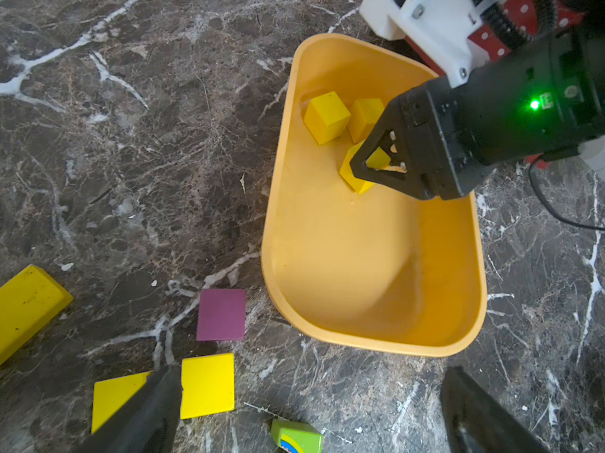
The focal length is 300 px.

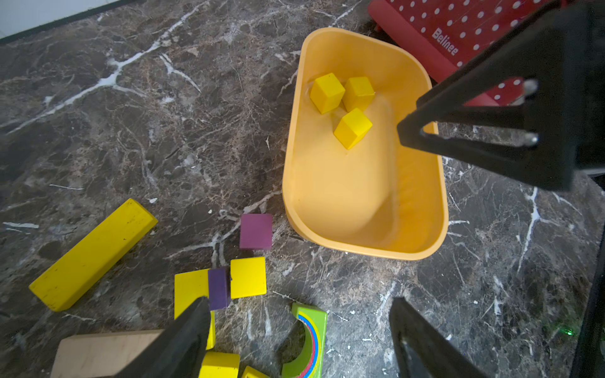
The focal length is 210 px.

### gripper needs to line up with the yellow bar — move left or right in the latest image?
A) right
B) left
B

